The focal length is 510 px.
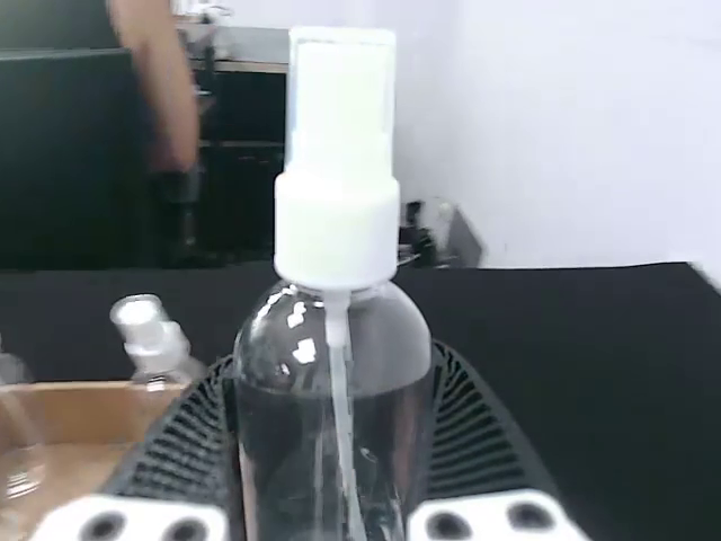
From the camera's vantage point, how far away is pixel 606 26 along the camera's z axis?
2.103 ft

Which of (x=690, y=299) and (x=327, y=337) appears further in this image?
(x=690, y=299)

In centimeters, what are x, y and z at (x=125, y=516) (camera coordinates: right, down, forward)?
(-3.3, 3.6, 7.5)

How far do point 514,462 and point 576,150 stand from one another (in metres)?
0.736

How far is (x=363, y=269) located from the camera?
0.315ft

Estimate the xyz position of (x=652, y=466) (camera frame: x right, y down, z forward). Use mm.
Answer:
(198, 131, 339)

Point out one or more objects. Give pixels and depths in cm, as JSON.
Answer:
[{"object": "spray-topped bottle", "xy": [329, 361], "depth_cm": 10.1}]

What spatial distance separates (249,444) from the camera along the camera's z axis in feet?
0.355

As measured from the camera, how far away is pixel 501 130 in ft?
3.085

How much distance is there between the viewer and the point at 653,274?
502 mm

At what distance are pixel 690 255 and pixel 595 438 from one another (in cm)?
31.4

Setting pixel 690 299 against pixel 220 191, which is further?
pixel 220 191

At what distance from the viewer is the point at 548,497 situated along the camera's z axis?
0.078 metres

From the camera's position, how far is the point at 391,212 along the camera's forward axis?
0.096 meters

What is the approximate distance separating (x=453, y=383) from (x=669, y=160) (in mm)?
585

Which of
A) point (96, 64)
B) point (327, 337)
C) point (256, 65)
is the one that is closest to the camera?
point (327, 337)

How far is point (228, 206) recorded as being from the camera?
155.3cm
